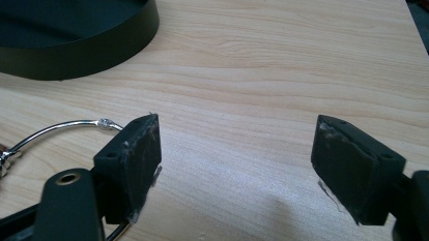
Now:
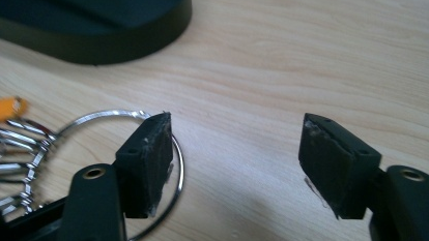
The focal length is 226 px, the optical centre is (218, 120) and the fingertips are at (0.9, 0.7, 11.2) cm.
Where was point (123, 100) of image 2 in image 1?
[87, 111]
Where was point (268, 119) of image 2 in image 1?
[237, 115]
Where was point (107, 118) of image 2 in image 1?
[69, 129]
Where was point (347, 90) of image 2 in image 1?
[316, 80]
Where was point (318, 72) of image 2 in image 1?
[286, 66]
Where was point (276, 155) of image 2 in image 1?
[245, 150]
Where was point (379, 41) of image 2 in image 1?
[346, 33]
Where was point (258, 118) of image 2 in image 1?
[226, 115]
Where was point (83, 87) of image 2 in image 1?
[45, 101]
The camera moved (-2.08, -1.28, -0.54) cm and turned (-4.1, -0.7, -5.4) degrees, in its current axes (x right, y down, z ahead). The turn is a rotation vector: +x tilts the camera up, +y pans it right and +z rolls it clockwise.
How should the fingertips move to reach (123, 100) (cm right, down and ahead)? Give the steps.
Same point in image 1: (87, 111)
Lens distortion: small
With the camera's turn undone = (87, 111) rotated by (4.1, 0.7, 5.4) degrees = (92, 83)
Disparity in x = 92 - 123 = -31 px
Pixels from centre = 92 - 218 = -126 px
Depth = (focal length * move right - pixels from centre * move ahead) / disparity = (226 * (-2.08) - (-126) * (-0.54)) / (-31) = (-470.08 - 68.04) / (-31) = -538.12 / (-31) = 17.4 cm
Right of the camera = (x - centre x) * depth / focal length = (123 - 218) * 17.4 / 226 = -7.3 cm
Down from the camera = (y - centre y) * depth / focal length = (100 - 120) * 17.4 / 226 = -1.5 cm
Offset = (right, down, depth) - fingertips = (-7.3, -1.5, 17.4) - (0.9, 0.7, 11.2) = (-8.2, -2.2, 6.2) cm
Would the fingertips close on that exact spot? no
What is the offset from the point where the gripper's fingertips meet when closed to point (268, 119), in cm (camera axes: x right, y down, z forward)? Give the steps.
Same point in image 1: (237, 115)
Lens distortion: small
With the camera's turn undone = (237, 115) rotated by (4.1, 0.7, 5.4) degrees = (241, 101)
Disparity in x = 241 - 268 = -27 px
Pixels from centre = 241 - 218 = 23 px
Depth = (focal length * move right - pixels from centre * move ahead) / disparity = (226 * (-2.08) - 23 * (-0.54)) / (-27) = (-470.08 - (-12.42)) / (-27) = -457.66 / (-27) = 17.0 cm
Right of the camera = (x - centre x) * depth / focal length = (268 - 218) * 17.0 / 226 = 3.8 cm
Down from the camera = (y - centre y) * depth / focal length = (119 - 120) * 17.0 / 226 = -0.1 cm
Offset = (right, down, depth) - fingertips = (3.8, -0.1, 17.0) - (0.9, 0.7, 11.2) = (2.9, -0.8, 5.8) cm
Would the fingertips close on that exact spot? no
